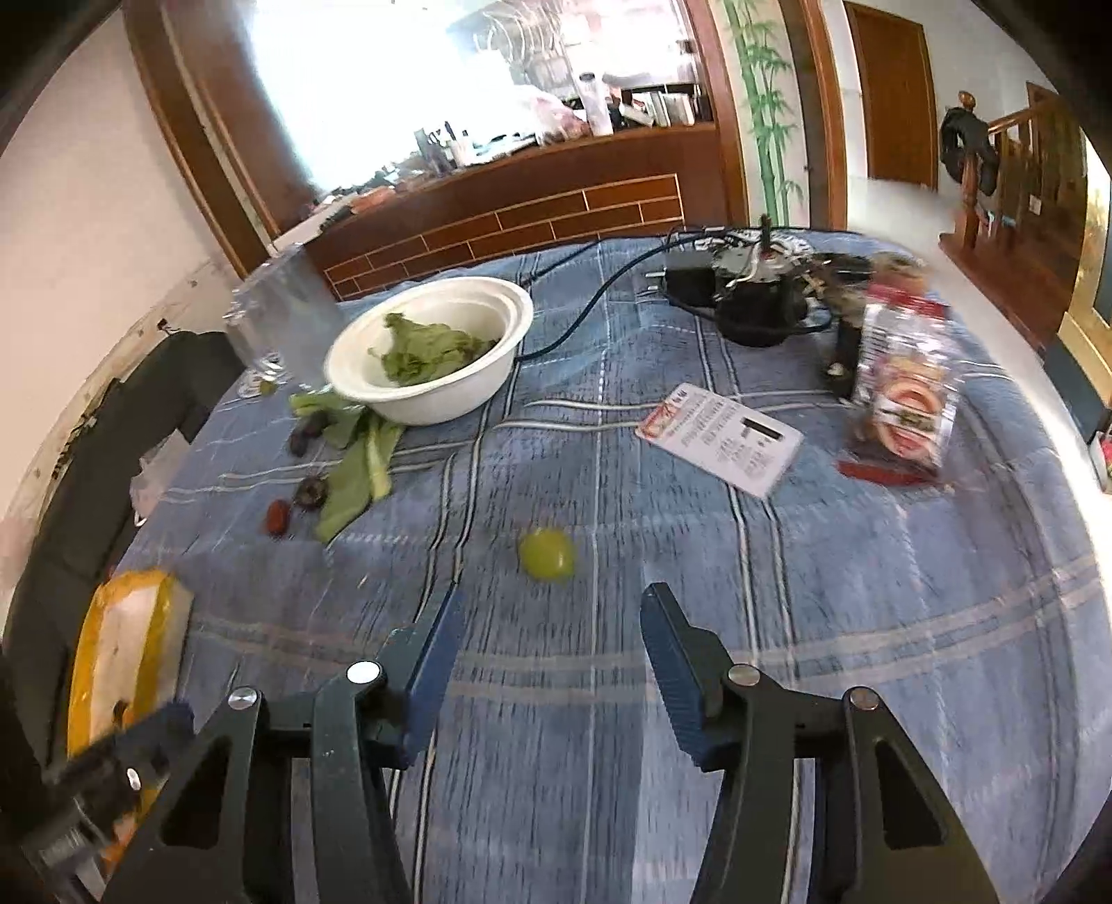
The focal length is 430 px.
further back: the card or the green fruit	card
sensor-to-snack packet distance (inches)	6
object width the green fruit (inches)	1
spatial distance the card at (719, 437) to the green fruit at (548, 554) (inches)	4
